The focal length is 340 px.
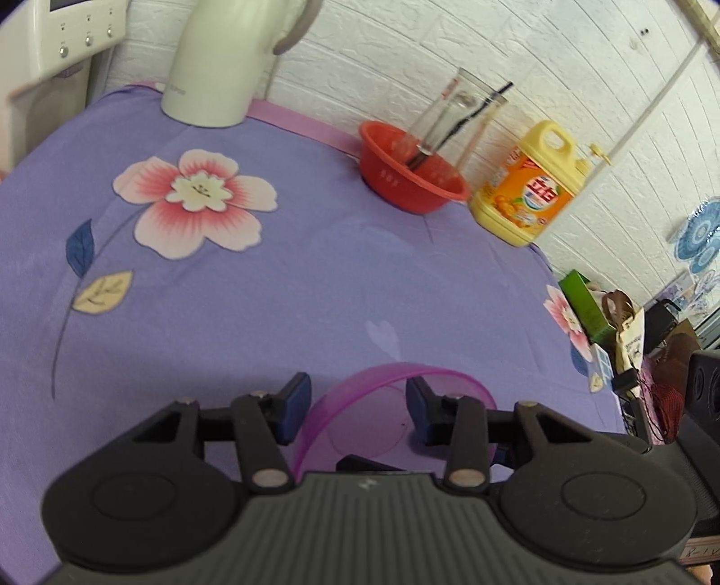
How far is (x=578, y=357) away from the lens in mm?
443

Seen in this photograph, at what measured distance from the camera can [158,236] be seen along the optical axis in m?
0.221

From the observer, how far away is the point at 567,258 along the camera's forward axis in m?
0.803

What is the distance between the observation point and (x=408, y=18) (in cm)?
36.7

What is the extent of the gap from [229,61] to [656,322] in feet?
5.285

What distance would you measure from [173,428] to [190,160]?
11.99 inches

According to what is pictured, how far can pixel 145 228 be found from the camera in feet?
0.715

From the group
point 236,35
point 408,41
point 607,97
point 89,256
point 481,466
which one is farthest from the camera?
point 607,97

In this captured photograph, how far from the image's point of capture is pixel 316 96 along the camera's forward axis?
45.9 centimetres

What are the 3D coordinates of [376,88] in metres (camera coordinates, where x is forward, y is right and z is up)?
(0.459, 0.008, 0.334)

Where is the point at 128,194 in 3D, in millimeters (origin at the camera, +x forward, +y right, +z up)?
(225, -211, 91)

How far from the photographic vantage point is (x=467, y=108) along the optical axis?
0.358 m

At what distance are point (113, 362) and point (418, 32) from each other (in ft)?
1.795

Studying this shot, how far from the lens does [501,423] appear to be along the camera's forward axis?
0.096m

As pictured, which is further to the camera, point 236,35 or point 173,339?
point 236,35

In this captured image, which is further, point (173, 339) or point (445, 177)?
point (445, 177)

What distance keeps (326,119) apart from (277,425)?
51.9 cm
